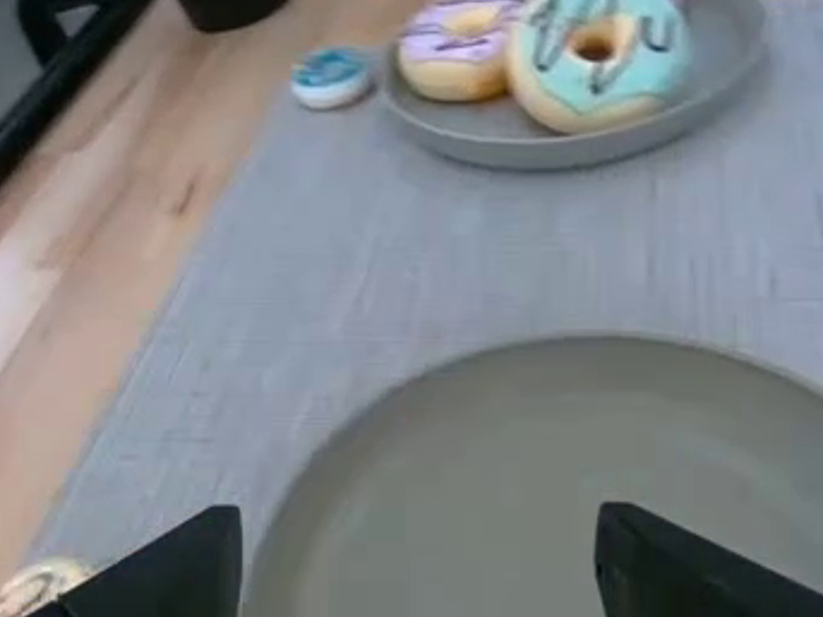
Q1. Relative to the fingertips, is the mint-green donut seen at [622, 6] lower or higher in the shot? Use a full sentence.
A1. In the shot, the mint-green donut seen at [622, 6] appears higher than the fingertips.

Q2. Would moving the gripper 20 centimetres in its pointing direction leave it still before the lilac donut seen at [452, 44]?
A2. yes

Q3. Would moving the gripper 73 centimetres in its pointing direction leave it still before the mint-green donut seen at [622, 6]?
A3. no

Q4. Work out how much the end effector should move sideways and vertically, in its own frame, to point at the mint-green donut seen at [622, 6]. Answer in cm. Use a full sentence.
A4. The in-plane displacement from the gripper axis to the mint-green donut seen at [622, 6] amounts to 11.5 centimetres to the right and 11.0 centimetres up.

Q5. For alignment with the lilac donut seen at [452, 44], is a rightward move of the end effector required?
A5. yes

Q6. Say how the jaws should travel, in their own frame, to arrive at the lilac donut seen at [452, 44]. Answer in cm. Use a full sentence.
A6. The hand-frame displacement from the fingertips to the lilac donut seen at [452, 44] is 4.1 centimetres to the right, 9.8 centimetres up and 35.5 centimetres forward.

